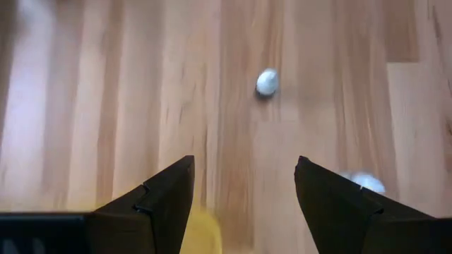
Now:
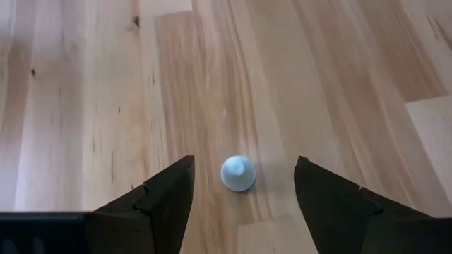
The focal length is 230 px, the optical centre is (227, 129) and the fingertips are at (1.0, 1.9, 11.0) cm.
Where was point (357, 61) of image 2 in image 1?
[364, 20]
